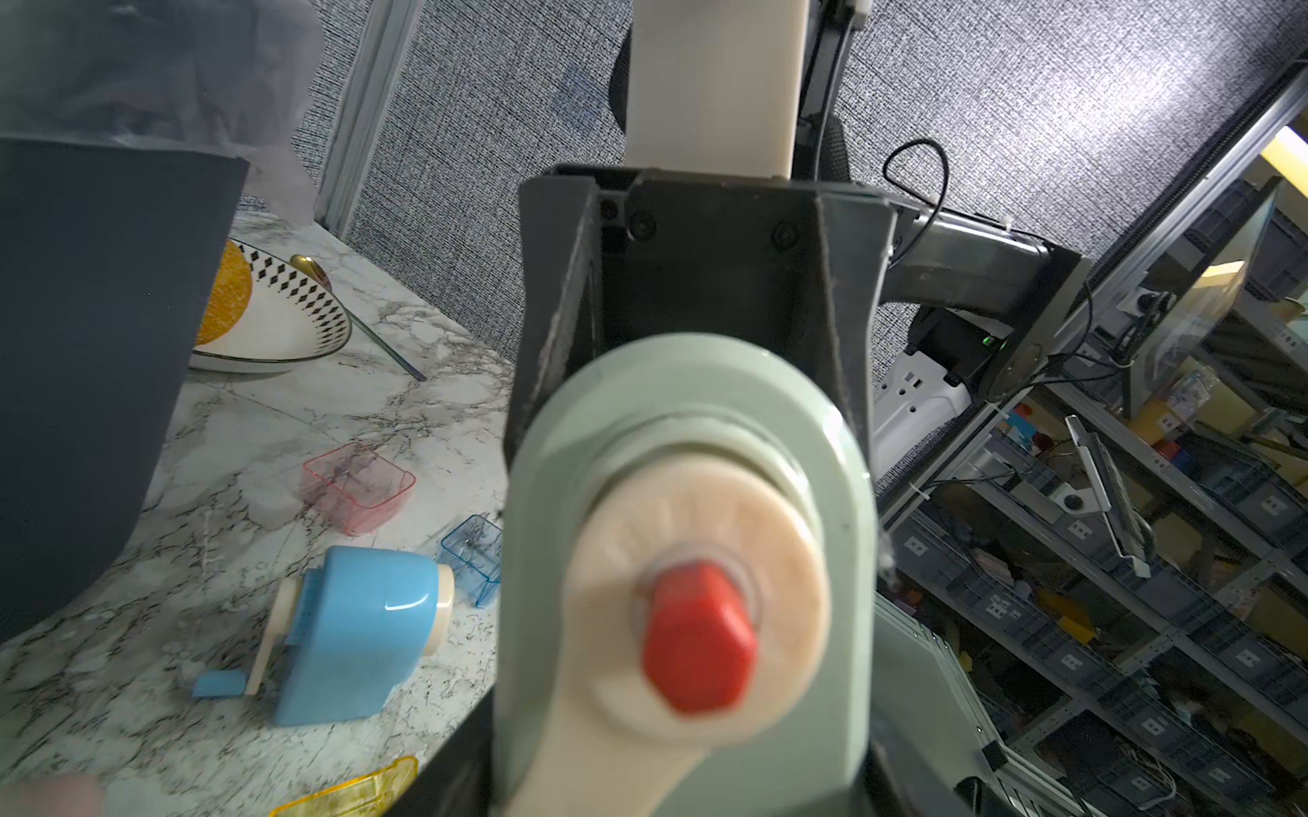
Input: I'm wondering whether the pink tray is less wide than 100 mm.
A. Yes
B. No
Output: A
Input: What's the range from the camera to the pink tray?
A. 81 mm
B. 170 mm
C. 360 mm
D. 759 mm
Output: C
